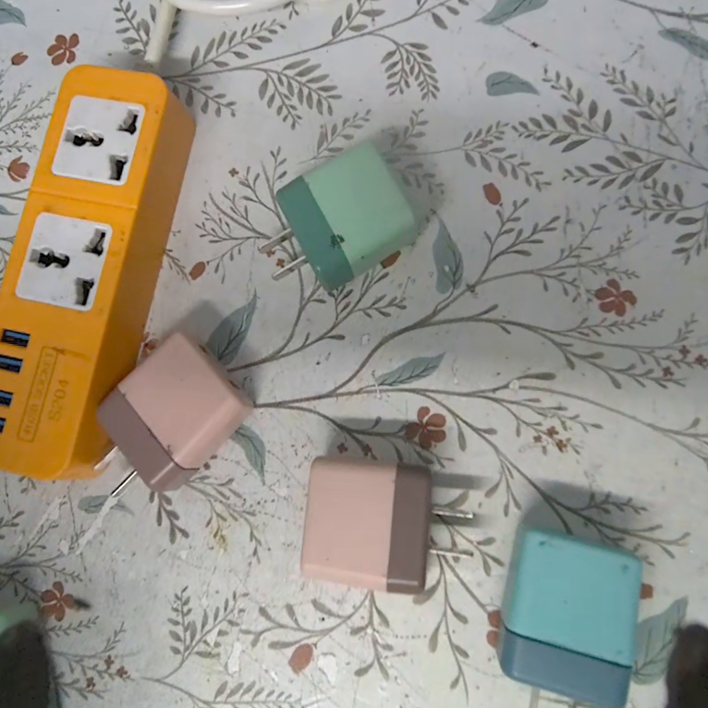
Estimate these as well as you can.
**how wide is the pink cube-shaped plastic plug, more than 3 cm? Yes or no?**
Yes.

**How far back from the lens is the pink cube-shaped plastic plug? Report lengths in cm.**
22.0 cm.

